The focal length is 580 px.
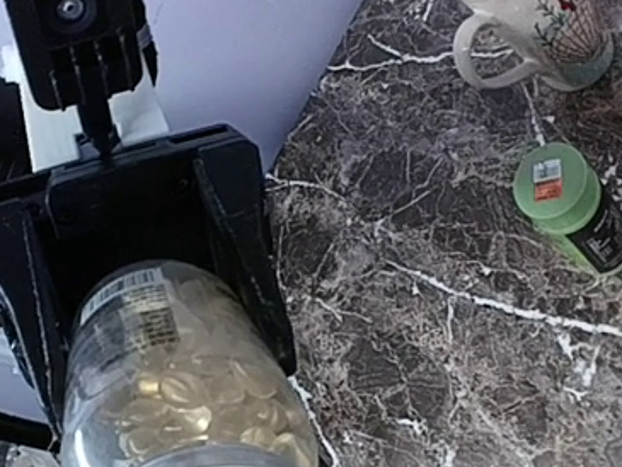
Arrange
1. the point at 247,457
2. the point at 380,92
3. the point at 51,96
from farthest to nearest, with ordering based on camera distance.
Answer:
1. the point at 380,92
2. the point at 51,96
3. the point at 247,457

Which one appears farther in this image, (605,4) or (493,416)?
(605,4)

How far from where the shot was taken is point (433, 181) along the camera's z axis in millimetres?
538

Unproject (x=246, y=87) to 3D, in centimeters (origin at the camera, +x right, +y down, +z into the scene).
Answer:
(-8.2, -19.1, 74.8)

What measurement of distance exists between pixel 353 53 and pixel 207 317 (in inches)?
24.91

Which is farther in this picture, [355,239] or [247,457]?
[355,239]

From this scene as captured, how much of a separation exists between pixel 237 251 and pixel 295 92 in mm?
661

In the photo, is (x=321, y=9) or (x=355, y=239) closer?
(x=355, y=239)

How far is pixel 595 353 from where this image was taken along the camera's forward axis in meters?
0.37

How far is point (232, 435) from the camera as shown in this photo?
3.60 inches

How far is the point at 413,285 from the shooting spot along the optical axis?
1.674ft

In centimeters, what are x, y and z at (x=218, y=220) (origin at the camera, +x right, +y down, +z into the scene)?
(-2.6, -0.4, 16.4)

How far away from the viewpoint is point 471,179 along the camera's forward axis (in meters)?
0.51

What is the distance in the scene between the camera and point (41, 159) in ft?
0.63

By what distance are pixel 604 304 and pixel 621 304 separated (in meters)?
0.01

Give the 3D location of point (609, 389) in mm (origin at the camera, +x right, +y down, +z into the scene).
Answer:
(203, 99, 349)

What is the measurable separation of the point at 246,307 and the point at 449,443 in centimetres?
33.3

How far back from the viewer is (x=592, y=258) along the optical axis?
355 mm

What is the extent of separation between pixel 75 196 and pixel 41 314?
5.0cm

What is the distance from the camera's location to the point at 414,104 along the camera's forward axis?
1.945 feet

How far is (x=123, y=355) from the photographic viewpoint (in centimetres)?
10.8

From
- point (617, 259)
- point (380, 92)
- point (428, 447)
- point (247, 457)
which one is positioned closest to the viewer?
point (247, 457)

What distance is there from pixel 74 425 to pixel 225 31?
678mm
